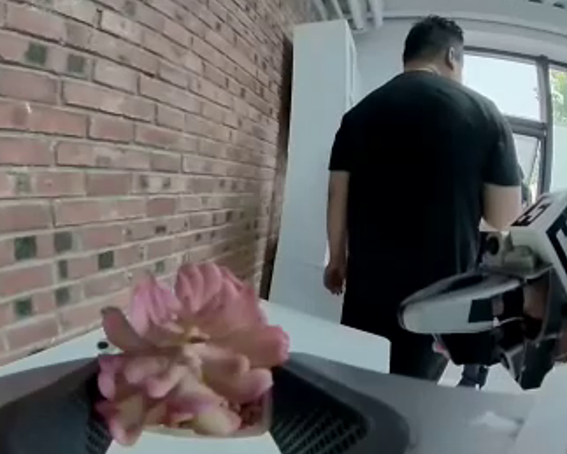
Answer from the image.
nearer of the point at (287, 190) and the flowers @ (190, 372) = the flowers @ (190, 372)
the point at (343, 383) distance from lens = 69 mm
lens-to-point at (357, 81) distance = 1546 mm
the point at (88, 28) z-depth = 349 mm
